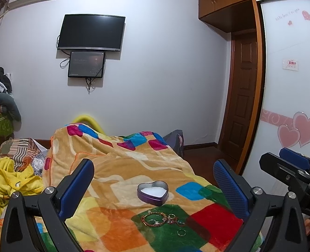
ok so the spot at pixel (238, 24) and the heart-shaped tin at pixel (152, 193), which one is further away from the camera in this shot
The spot at pixel (238, 24)
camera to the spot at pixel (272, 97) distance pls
About 90 centimeters
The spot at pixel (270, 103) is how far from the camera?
About 92 centimeters
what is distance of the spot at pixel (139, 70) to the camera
About 158 centimeters
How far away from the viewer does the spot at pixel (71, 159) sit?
About 61 centimeters
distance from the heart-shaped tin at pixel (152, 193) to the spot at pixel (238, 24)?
About 231 centimeters
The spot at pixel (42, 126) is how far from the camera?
About 132 centimeters
